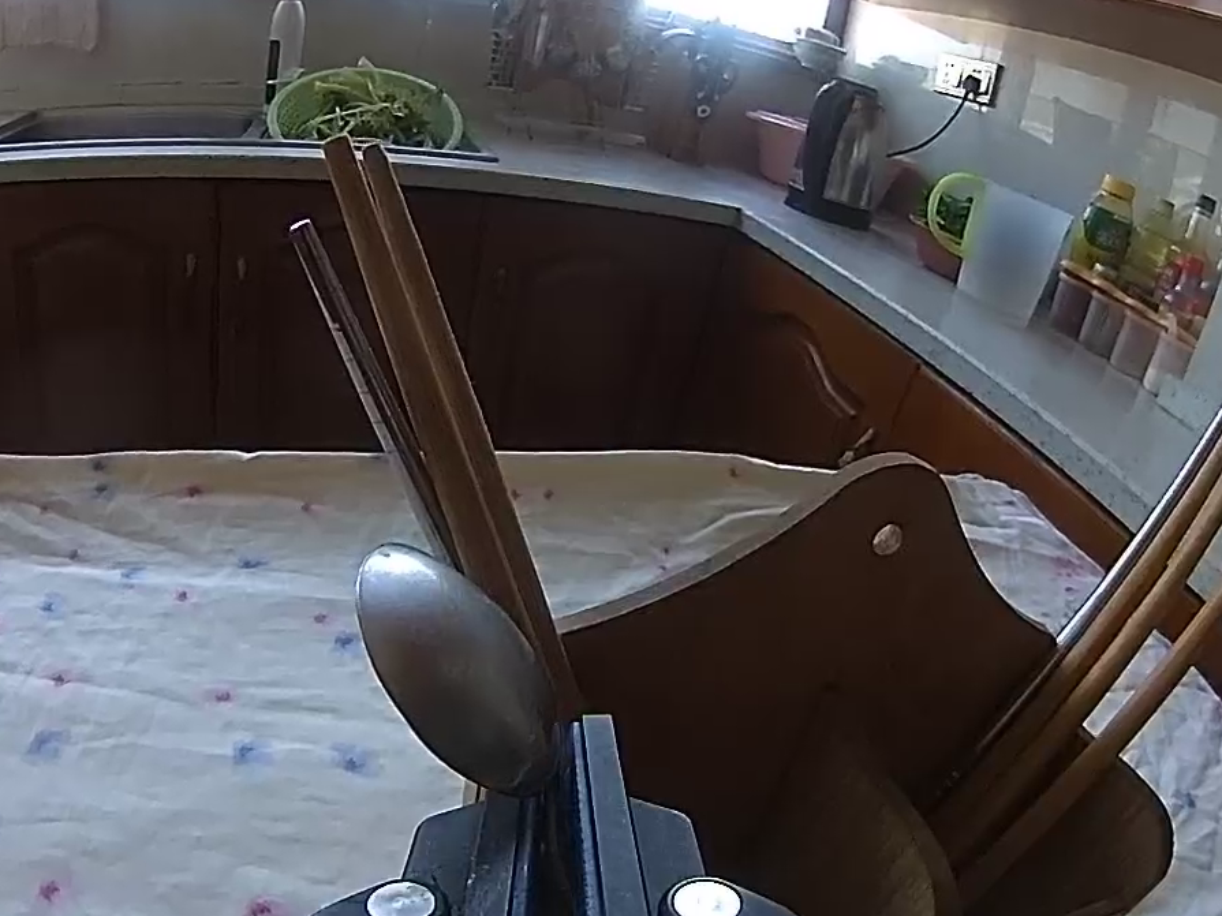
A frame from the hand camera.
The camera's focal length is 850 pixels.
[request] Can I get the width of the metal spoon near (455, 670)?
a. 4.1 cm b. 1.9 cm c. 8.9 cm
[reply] b
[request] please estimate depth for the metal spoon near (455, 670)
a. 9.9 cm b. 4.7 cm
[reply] a
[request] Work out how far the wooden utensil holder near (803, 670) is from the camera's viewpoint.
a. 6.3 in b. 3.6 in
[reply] a
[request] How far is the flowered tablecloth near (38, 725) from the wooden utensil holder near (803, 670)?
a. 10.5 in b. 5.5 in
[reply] a
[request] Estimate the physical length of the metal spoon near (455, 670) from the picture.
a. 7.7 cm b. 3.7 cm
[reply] b
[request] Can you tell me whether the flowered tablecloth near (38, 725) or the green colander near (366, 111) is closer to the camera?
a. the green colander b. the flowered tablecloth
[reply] b
